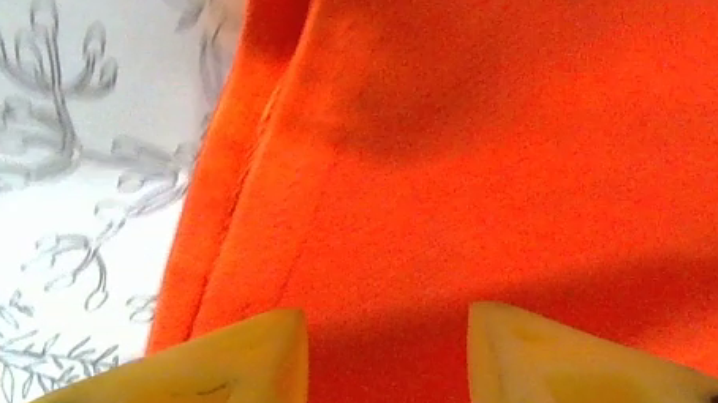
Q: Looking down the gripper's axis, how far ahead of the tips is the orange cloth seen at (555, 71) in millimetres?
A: Only counting the approach direction, the orange cloth is forward of the fingertip plane by 52 mm.
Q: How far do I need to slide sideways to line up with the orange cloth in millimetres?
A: With respect to the gripper tips, the lateral displacement of the orange cloth is 36 mm right.
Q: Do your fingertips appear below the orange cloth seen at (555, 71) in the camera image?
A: Yes.
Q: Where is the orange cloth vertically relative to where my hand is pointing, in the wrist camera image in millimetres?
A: Aligning the fingers with the orange cloth, as seen in the wrist camera, takes a vertical move of 22 mm up.
